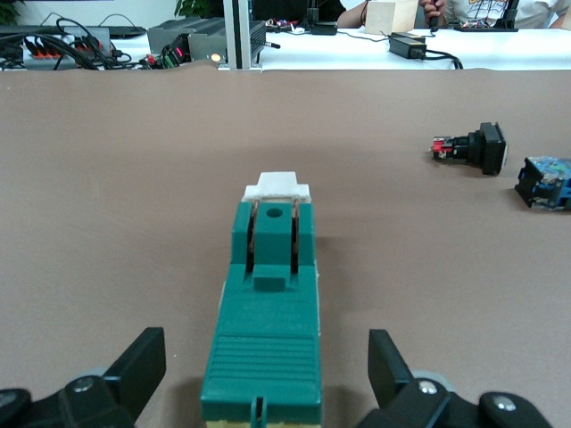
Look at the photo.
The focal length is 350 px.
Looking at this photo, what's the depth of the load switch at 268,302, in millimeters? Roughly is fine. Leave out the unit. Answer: 155
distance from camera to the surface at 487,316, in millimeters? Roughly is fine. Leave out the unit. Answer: 188
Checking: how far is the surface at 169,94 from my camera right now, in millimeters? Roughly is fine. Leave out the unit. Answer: 524
